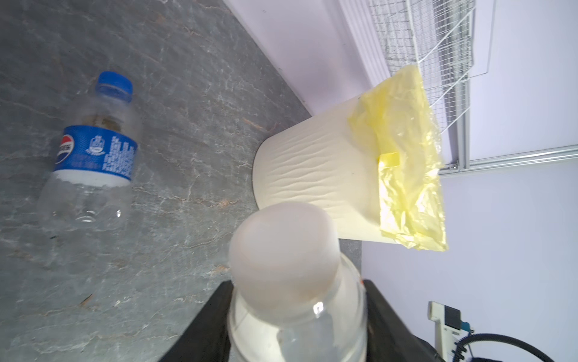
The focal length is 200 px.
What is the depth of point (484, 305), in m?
0.638
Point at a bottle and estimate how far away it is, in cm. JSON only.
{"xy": [85, 199], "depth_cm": 17.9}
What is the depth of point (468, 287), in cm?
67.2
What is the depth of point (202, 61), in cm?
35.8
